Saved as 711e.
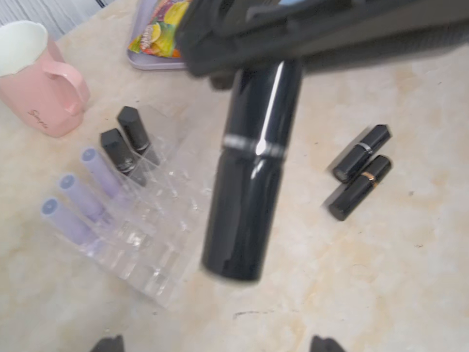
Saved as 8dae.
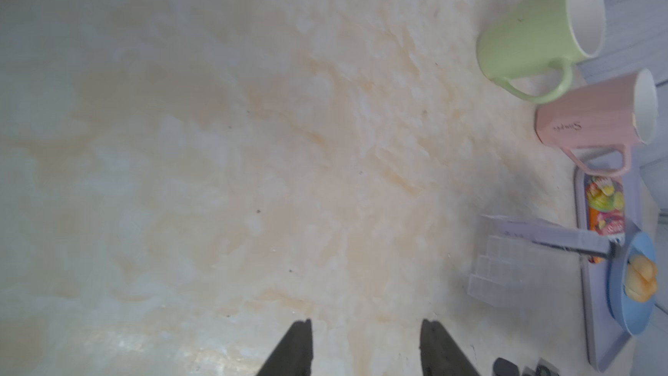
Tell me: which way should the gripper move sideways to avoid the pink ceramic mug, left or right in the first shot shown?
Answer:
right
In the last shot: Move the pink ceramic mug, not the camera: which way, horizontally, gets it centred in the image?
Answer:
left
